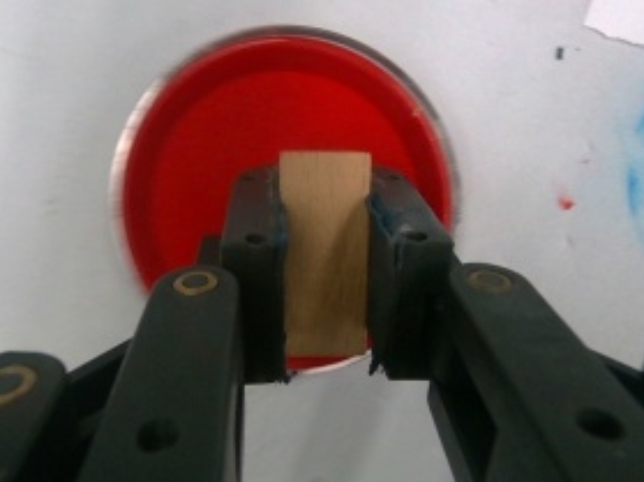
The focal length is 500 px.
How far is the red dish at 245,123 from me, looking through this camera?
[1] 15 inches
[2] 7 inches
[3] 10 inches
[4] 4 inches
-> 4
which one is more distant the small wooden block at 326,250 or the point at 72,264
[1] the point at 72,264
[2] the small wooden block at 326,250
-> 1
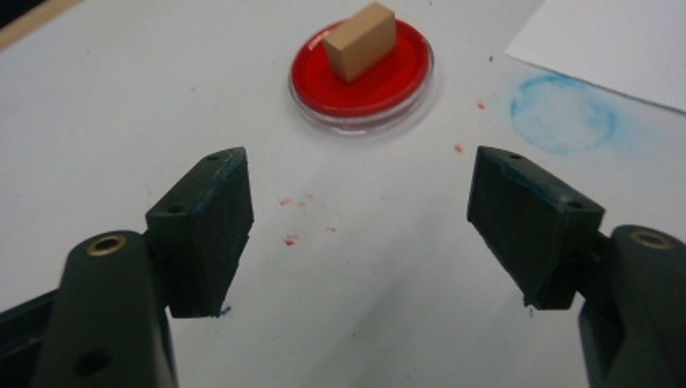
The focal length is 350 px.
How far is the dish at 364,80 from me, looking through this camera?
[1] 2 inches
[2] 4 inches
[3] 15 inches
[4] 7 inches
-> 4
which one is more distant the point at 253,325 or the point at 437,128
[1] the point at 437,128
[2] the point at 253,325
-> 1
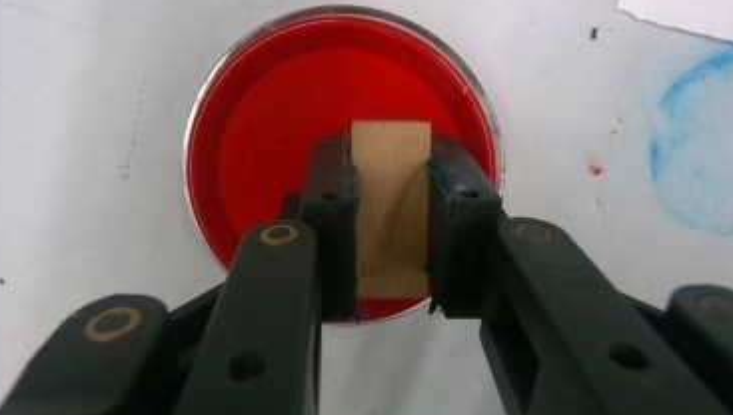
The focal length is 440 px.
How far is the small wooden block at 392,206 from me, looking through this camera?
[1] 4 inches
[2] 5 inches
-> 1
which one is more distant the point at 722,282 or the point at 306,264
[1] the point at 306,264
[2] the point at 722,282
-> 2
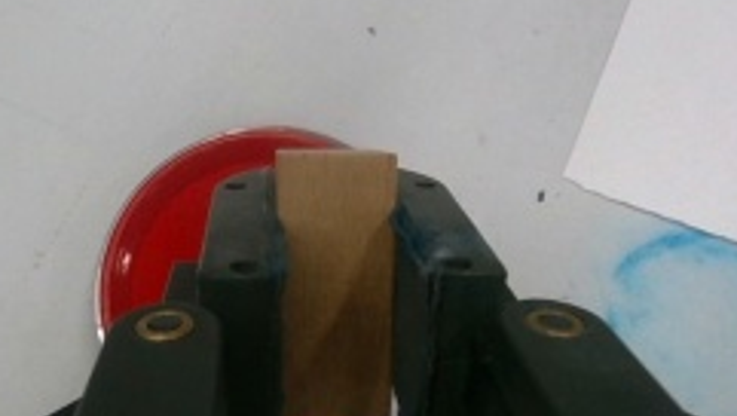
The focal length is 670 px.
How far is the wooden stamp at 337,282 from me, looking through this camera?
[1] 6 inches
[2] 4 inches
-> 2
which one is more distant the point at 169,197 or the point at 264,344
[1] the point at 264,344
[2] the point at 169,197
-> 2
